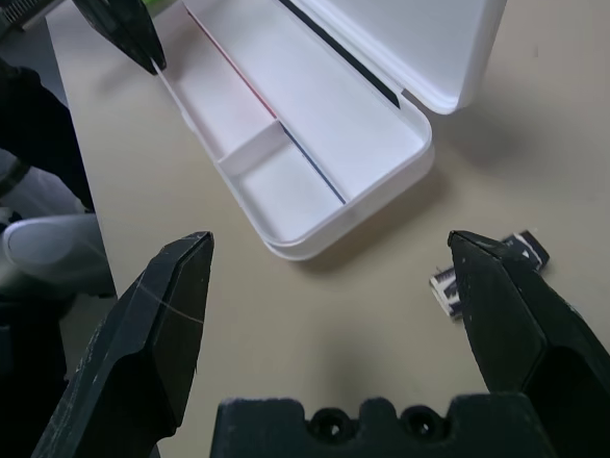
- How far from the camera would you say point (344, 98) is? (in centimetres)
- about 21.3 cm
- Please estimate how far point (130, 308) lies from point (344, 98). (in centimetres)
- about 16.3 cm
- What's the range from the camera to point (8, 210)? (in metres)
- about 1.090 m
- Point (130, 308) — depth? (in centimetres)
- about 8.4 cm
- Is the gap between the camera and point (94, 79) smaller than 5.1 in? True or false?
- false
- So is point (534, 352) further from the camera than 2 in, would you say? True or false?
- true
